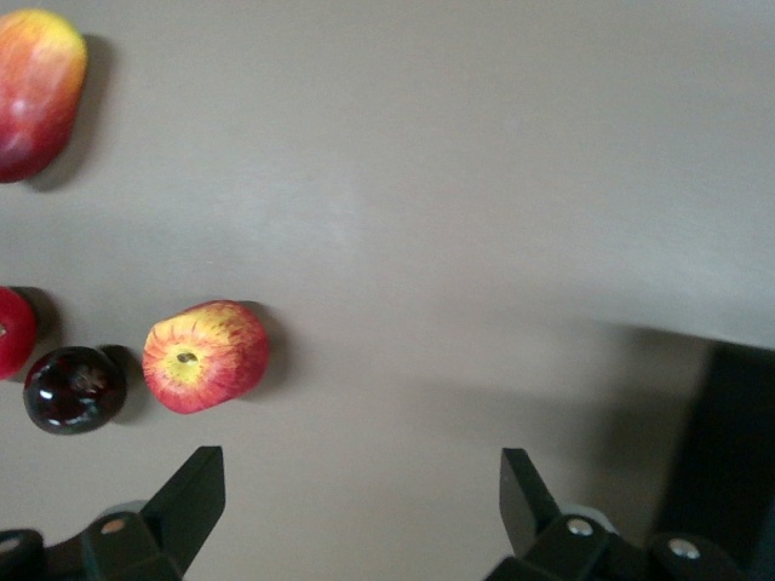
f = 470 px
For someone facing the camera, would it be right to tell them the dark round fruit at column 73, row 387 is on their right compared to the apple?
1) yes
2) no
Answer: 1
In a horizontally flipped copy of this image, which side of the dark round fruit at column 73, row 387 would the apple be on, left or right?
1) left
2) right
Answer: 1
